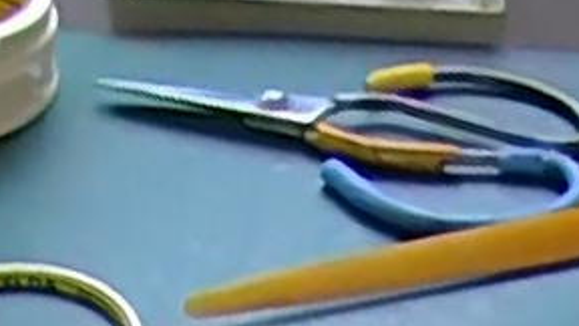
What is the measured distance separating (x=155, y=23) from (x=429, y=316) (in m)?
0.219

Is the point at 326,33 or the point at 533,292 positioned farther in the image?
the point at 326,33

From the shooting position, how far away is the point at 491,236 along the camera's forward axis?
452mm

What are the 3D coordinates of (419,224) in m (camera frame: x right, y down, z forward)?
(0.045, 0.021, 0.474)

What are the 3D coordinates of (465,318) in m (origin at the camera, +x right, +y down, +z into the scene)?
(0.056, 0.050, 0.439)

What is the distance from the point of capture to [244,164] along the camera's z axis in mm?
518

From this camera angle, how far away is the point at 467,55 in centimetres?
56.9

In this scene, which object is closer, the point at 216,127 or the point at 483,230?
the point at 483,230

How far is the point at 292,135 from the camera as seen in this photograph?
0.520 metres

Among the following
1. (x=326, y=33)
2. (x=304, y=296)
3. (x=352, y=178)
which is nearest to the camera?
(x=304, y=296)

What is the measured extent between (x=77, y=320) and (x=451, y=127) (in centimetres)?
17.2

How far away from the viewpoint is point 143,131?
0.533 metres

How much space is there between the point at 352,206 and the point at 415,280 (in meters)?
0.048

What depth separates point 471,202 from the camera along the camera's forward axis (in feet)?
1.616

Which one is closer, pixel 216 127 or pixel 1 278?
pixel 1 278

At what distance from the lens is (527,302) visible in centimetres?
44.3

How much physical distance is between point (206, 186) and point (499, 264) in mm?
119

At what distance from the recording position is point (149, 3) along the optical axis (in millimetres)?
593

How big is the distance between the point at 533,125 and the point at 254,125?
0.353 ft

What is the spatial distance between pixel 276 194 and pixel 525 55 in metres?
0.126

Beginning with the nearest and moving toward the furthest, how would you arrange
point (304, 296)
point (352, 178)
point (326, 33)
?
point (304, 296), point (352, 178), point (326, 33)

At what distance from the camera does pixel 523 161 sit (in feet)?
1.687

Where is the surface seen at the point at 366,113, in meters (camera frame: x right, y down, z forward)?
(0.030, -0.019, 0.539)
